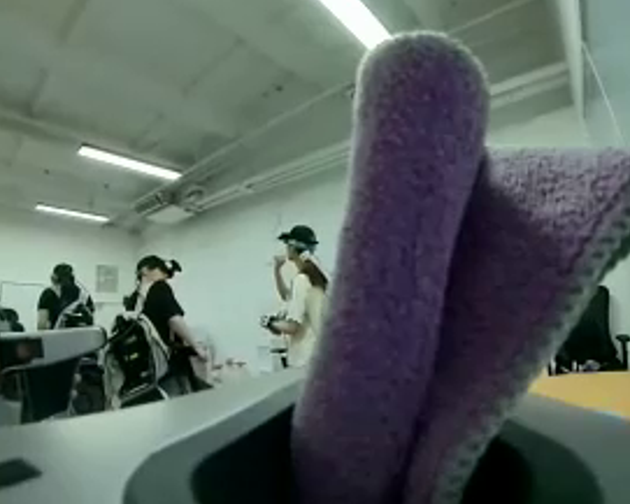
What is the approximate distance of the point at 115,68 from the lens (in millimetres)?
3410

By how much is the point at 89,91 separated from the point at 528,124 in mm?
4950

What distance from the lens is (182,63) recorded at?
138.61 inches

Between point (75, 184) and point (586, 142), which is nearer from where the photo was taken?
point (586, 142)

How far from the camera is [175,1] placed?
2659 mm

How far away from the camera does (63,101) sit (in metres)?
3.760

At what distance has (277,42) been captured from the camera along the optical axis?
3.295 meters

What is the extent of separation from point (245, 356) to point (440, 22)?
4.825 meters

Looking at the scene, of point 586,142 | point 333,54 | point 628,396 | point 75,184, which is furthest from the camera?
point 75,184

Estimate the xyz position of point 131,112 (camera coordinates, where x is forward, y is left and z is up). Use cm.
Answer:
(423.8, 247.3, 175.2)

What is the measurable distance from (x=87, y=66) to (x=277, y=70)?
2.167 m

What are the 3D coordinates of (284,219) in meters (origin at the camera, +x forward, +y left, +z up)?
(4.814, 0.419, 0.440)

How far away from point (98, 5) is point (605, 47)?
391.3 centimetres

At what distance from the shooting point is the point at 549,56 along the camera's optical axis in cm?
256.8

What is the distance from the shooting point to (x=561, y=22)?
175.9cm

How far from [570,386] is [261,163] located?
4.669 meters

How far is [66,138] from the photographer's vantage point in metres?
4.374

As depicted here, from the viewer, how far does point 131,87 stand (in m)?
3.754

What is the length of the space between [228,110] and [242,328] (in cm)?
303.8

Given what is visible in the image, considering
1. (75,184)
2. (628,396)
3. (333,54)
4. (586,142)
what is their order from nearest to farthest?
1. (628,396)
2. (586,142)
3. (333,54)
4. (75,184)

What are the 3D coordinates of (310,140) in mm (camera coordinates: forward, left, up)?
(4461, 85, 1458)

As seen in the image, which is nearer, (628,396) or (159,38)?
(628,396)
